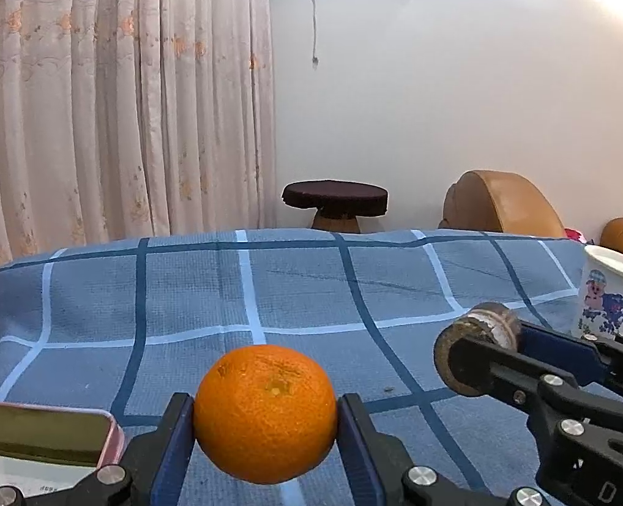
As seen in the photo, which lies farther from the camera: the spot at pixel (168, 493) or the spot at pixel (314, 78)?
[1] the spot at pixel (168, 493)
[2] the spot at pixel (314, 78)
2
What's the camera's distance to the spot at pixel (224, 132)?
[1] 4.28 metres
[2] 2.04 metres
2
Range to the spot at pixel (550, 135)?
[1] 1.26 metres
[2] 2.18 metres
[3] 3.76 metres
2
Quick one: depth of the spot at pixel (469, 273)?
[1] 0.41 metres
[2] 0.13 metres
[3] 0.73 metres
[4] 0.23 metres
1
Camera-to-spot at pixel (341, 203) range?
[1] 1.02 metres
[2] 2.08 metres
2
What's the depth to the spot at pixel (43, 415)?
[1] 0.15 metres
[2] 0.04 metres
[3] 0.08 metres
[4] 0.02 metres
1
